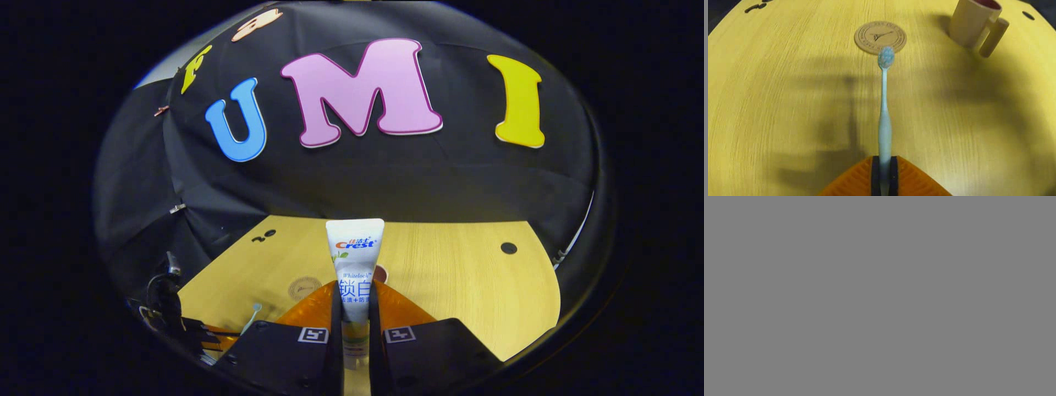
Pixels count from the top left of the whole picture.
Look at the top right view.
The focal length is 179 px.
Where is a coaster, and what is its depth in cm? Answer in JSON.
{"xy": [880, 37], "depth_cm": 30.5}
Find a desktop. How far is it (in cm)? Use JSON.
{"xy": [764, 98], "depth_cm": 21.8}
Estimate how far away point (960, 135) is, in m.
0.206
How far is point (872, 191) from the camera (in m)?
0.084
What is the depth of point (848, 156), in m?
0.187
